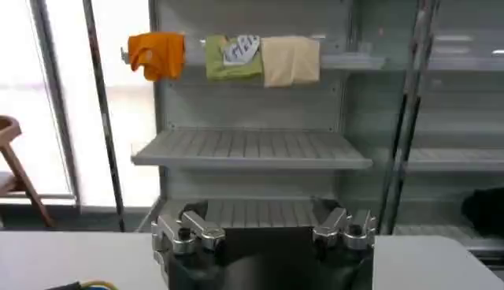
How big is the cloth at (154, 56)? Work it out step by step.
True size: about 18.3 cm
Opposite edges: (129, 56), (183, 56)
Apparent size = 183 - 129 = 54 px
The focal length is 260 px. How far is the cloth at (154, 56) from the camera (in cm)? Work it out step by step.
Depth = focal length * true size / apparent size = 260 * 18.3 / 54 = 88.1 cm
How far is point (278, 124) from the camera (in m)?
1.320
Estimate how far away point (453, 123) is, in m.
1.255
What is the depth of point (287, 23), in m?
1.199
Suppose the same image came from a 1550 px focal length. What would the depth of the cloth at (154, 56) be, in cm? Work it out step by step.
Depth = focal length * true size / apparent size = 1550 * 18.3 / 54 = 525.3 cm
